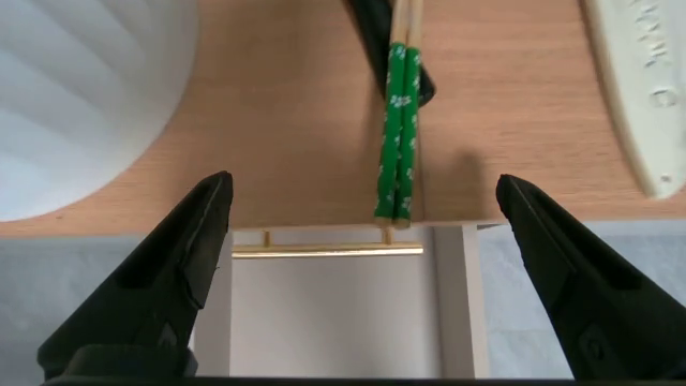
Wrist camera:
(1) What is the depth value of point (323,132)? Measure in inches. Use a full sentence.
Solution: Seen from the camera, point (323,132) lies at a depth of 7.1 in.
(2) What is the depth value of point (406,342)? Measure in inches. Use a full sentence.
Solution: Seen from the camera, point (406,342) lies at a depth of 20.7 in.
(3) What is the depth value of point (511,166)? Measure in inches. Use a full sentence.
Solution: Seen from the camera, point (511,166) lies at a depth of 7.0 in.
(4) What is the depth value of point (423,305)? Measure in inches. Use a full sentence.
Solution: Seen from the camera, point (423,305) lies at a depth of 20.9 in.
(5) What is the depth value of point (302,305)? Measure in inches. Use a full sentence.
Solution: Seen from the camera, point (302,305) lies at a depth of 20.9 in.
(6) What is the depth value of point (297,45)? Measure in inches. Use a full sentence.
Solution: Seen from the camera, point (297,45) lies at a depth of 7.4 in.
